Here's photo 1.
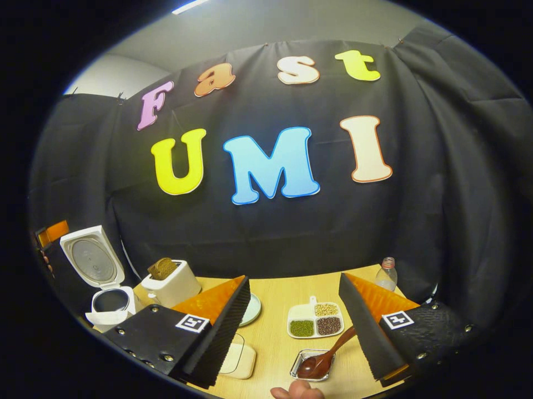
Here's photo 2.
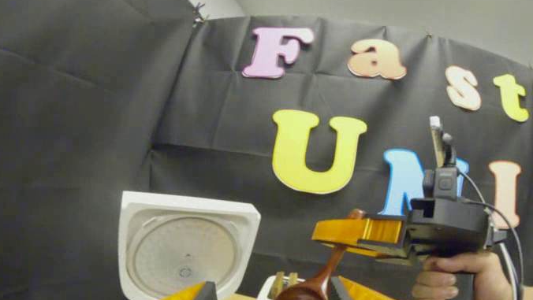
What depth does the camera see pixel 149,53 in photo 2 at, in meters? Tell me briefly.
The scene depth at pixel 149,53 in photo 2 is 0.954 meters.
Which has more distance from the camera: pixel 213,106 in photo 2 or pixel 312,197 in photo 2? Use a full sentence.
Comparing pixel 213,106 in photo 2 and pixel 312,197 in photo 2, the more distant object is pixel 213,106 in photo 2.
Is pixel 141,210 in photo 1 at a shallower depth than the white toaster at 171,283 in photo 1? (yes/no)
No
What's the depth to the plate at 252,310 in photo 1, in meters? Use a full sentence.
From where the picture was taken, the plate at 252,310 in photo 1 is about 0.540 meters away.
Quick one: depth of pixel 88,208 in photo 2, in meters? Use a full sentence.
Pixel 88,208 in photo 2 lies at roughly 0.704 meters from the camera.
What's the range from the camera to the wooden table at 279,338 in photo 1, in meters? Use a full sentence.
The distance from the camera to the wooden table at 279,338 in photo 1 comes out to 0.393 meters.
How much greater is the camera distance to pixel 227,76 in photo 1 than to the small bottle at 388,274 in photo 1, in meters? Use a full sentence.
Along the optical axis, pixel 227,76 in photo 1 lies beyond the small bottle at 388,274 in photo 1 by 0.390 meters.
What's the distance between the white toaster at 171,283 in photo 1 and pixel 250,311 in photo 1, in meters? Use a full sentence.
Measured point to point, the white toaster at 171,283 in photo 1 and pixel 250,311 in photo 1 are 0.320 meters apart.
